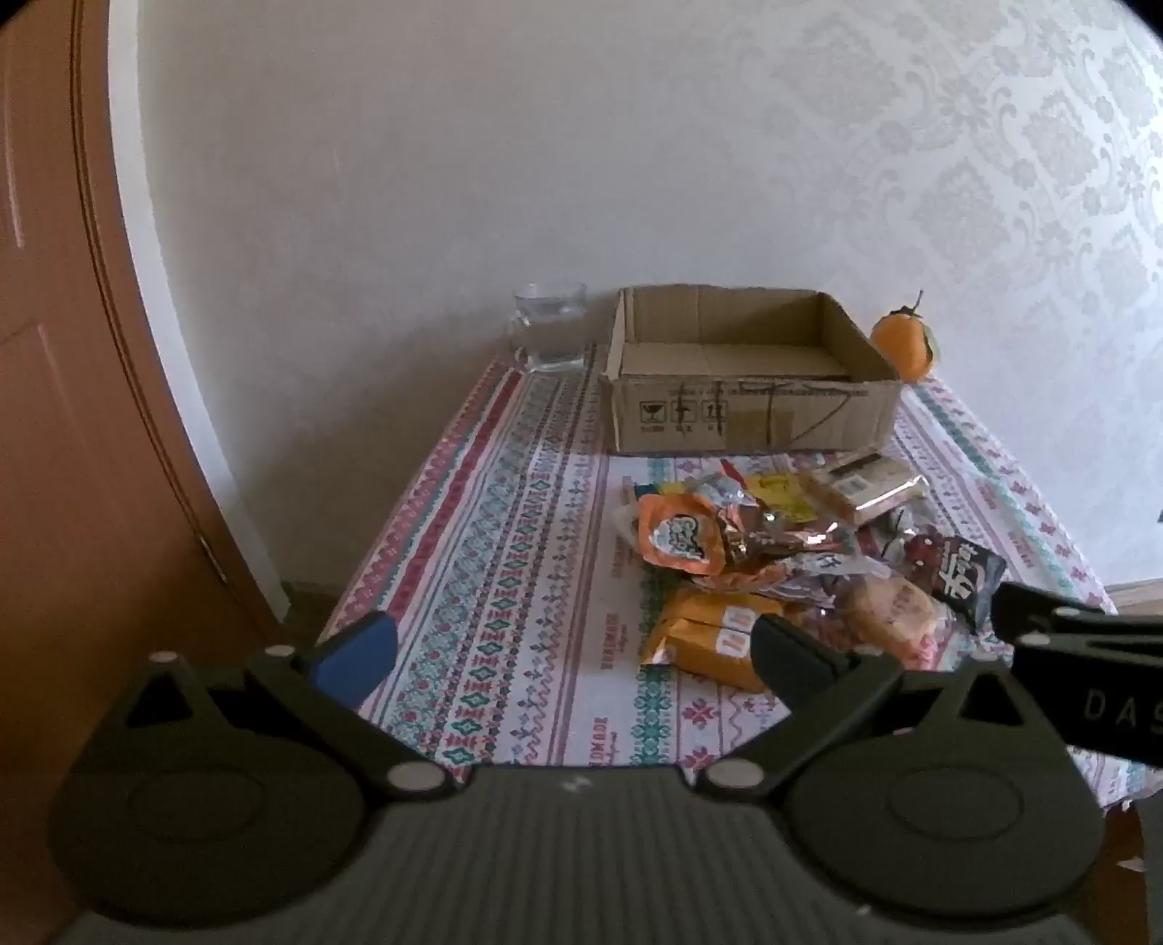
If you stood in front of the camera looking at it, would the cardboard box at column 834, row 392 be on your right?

no

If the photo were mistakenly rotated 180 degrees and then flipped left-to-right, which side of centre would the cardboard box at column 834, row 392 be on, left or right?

right

